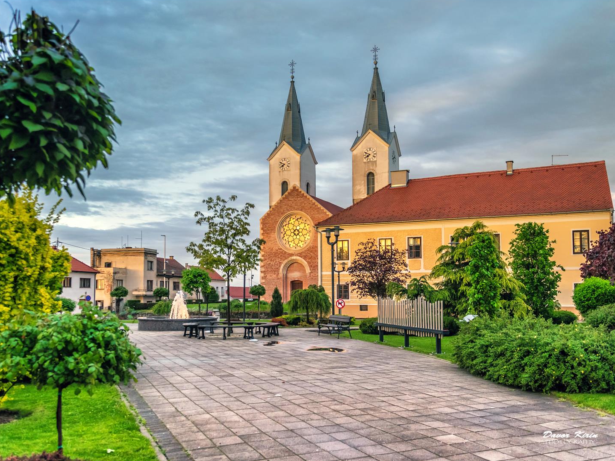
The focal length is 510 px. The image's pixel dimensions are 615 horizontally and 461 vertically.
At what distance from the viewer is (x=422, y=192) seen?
130 ft

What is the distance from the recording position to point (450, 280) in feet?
68.3

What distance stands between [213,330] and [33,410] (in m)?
14.9

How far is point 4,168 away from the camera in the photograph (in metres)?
3.88

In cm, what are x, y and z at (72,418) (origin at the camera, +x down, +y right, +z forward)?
(255, -317, 683)

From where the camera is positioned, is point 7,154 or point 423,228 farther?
point 423,228

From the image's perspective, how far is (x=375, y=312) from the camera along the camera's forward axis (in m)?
38.1

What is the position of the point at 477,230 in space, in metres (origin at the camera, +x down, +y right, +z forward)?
(-0.02, 7.24, 21.48)

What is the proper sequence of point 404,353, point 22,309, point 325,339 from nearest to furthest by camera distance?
point 22,309, point 404,353, point 325,339

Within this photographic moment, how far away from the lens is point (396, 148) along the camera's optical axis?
56.1 meters

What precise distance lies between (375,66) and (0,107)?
5637 cm

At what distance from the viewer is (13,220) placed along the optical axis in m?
7.21

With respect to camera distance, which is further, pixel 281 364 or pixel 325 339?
pixel 325 339

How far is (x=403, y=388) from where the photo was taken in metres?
9.19

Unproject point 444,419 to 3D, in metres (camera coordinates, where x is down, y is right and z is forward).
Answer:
(2.61, 1.89, 6.96)

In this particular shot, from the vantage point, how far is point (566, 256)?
3274cm

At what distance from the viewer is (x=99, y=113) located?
12.8 ft

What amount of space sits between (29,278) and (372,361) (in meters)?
8.39

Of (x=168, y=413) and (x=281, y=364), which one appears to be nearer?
(x=168, y=413)

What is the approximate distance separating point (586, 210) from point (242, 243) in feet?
75.9

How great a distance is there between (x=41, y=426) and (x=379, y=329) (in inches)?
513

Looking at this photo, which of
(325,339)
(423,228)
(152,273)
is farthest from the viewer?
(152,273)

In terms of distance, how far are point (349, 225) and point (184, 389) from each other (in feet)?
99.0
